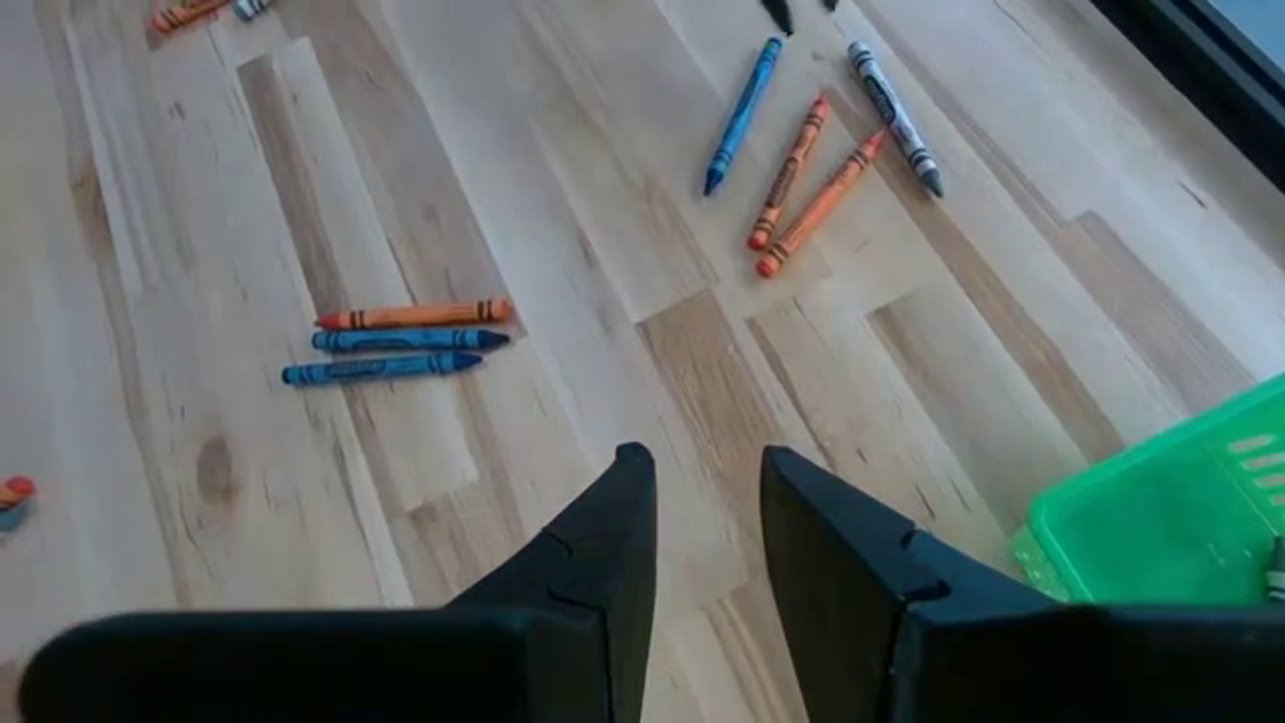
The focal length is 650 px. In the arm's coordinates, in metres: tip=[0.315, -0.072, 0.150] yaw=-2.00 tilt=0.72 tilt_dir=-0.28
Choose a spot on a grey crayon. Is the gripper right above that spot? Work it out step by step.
Grey crayon: at (876, 83)
Spot straight below the gripper: (732, 546)
Offset right in the image ≈ 0.077 m
Offset up in the image ≈ 0.212 m
Image right, in the arm's axes = (cos(yaw), sin(yaw)) = (cos(-2.00), sin(-2.00)) = (-0.416, -0.909)
Image up, in the arm's axes = (-sin(yaw), cos(yaw)) = (0.909, -0.416)
Move = offset right × image right + offset up × image up = 0.077 × (-0.416, -0.909) + 0.212 × (0.909, -0.416) = (0.161, -0.158) m
New position = tip + move = (0.315, -0.072) + (0.161, -0.158) = (0.476, -0.230) m
Length of the move = √(0.161² + (-0.158)²) = 0.226 m
Lined up (within 0.02 m)? 0.226 ≥ 0.02, so no
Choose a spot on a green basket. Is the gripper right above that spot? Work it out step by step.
Green basket: at (1153, 531)
Spot straight below the gripper: (732, 546)
Offset right in the image ≈ 0.159 m
Offset up in the image ≈ 0.004 m
Image right, in the arm's axes = (cos(yaw), sin(yaw)) = (cos(-2.00), sin(-2.00)) = (-0.416, -0.909)
Image up, in the arm's axes = (-sin(yaw), cos(yaw)) = (0.909, -0.416)
Move = offset right × image right + offset up × image up = 0.159 × (-0.416, -0.909) + 0.004 × (0.909, -0.416) = (-0.063, -0.146) m
New position = tip + move = (0.315, -0.072) + (-0.063, -0.146) = (0.252, -0.218) m
Length of the move = √((-0.063)² + (-0.146)²) = 0.159 m
Lined up (within 0.02 m)? 0.159 ≥ 0.02, so no
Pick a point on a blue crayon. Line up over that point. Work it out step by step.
Blue crayon: at (755, 87)
Spot straight below the gripper: (732, 546)
Offset right in the image ≈ 0.019 m
Offset up in the image ≈ 0.215 m
Image right, in the arm's axes = (cos(yaw), sin(yaw)) = (cos(-2.00), sin(-2.00)) = (-0.416, -0.909)
Image up, in the arm's axes = (-sin(yaw), cos(yaw)) = (0.909, -0.416)
Move = offset right × image right + offset up × image up = 0.019 × (-0.416, -0.909) + 0.215 × (0.909, -0.416) = (0.188, -0.107) m
New position = tip + move = (0.315, -0.072) + (0.188, -0.107) = (0.503, -0.179) m
Length of the move = √(0.188² + (-0.107)²) = 0.216 m
Lined up already (within 0.02 m)? 0.216 ≥ 0.02, so no
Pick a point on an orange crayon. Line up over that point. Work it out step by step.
Orange crayon: at (828, 199)
Spot straight below the gripper: (732, 546)
Offset right in the image ≈ 0.049 m
Offset up in the image ≈ 0.150 m
Image right, in the arm's axes = (cos(yaw), sin(yaw)) = (cos(-2.00), sin(-2.00)) = (-0.416, -0.909)
Image up, in the arm's axes = (-sin(yaw), cos(yaw)) = (0.909, -0.416)
Move = offset right × image right + offset up × image up = 0.049 × (-0.416, -0.909) + 0.150 × (0.909, -0.416) = (0.116, -0.107) m
New position = tip + move = (0.315, -0.072) + (0.116, -0.107) = (0.431, -0.179) m
Length of the move = √(0.116² + (-0.107)²) = 0.158 m
Lined up already (within 0.02 m)? 0.158 ≥ 0.02, so no
